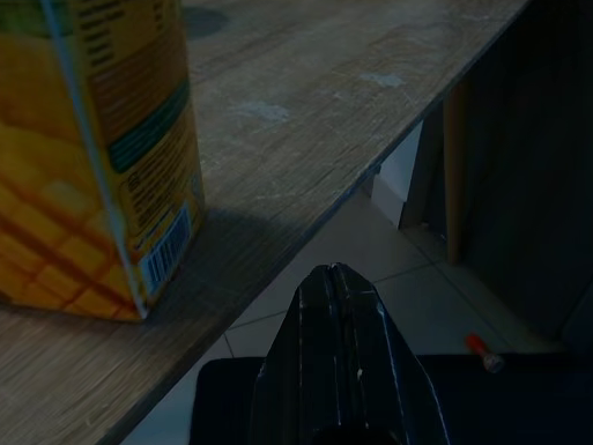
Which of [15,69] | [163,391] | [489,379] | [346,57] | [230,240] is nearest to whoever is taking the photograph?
[15,69]

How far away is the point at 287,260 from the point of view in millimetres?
198

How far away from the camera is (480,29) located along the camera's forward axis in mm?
433

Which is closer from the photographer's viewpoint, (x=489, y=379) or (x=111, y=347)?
(x=111, y=347)

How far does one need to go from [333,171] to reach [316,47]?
0.19m

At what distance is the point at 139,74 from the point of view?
0.12 meters

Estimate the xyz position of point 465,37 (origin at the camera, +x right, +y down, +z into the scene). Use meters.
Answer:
(0.154, -0.169, 0.413)

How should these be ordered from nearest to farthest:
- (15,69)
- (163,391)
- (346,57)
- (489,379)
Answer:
1. (15,69)
2. (163,391)
3. (346,57)
4. (489,379)

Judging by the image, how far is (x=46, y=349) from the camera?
5.94 inches

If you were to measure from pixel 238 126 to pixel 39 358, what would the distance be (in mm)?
173

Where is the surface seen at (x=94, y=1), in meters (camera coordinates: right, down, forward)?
(-0.046, -0.050, 0.102)

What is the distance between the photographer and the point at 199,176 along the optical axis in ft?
0.61

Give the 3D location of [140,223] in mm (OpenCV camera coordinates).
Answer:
(-48, 0, 141)

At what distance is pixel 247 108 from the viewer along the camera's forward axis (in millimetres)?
297

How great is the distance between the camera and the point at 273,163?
0.811 ft

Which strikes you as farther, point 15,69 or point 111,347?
point 111,347

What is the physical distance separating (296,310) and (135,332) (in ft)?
0.31

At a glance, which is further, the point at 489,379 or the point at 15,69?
the point at 489,379

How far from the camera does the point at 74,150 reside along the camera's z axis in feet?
0.38

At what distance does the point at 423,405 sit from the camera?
67 mm

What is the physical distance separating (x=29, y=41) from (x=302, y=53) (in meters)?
0.30

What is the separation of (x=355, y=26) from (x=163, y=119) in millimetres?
345

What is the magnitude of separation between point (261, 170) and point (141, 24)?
12.8cm
